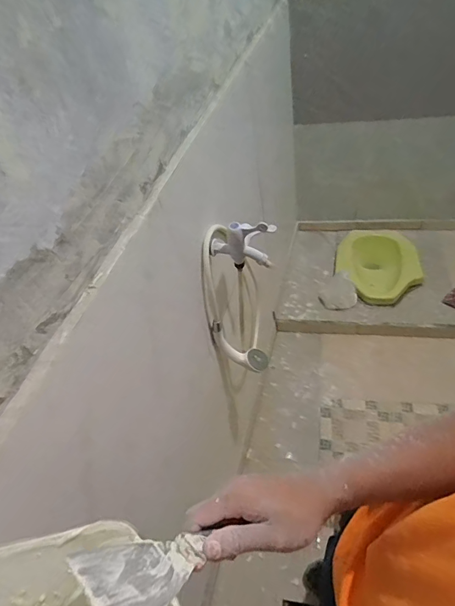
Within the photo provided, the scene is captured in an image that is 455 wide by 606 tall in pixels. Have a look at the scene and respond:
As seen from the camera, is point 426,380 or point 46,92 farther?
point 426,380

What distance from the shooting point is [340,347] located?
1.694 m

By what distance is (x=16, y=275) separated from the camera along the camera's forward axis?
1.399 ft

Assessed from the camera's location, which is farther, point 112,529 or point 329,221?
point 329,221

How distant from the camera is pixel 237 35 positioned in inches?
39.78

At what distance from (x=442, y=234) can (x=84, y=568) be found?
7.484 feet

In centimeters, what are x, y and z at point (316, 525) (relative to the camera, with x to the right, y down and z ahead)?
(8.0, 20.1, 36.5)

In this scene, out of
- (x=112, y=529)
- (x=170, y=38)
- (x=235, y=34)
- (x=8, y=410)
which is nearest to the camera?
(x=112, y=529)

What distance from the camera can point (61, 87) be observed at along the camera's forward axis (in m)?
0.464

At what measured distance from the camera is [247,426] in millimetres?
1496

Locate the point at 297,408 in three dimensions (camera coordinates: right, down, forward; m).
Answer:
(0.268, 0.403, 1.546)

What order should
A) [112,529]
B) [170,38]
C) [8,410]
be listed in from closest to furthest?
[112,529] → [8,410] → [170,38]

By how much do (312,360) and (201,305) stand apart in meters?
0.871

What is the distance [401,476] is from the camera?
0.390 m

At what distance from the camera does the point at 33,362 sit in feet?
1.497

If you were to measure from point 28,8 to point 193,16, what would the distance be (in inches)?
18.61

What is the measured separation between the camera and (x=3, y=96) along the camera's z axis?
0.393 metres

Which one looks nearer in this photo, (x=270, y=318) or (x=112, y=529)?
(x=112, y=529)

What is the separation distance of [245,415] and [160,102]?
1.149 metres

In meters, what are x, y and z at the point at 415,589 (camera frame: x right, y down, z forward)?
(0.150, 0.230, 0.324)

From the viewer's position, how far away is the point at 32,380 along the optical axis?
45.1cm

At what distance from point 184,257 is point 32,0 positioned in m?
0.503

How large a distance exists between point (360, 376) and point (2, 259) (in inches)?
57.31
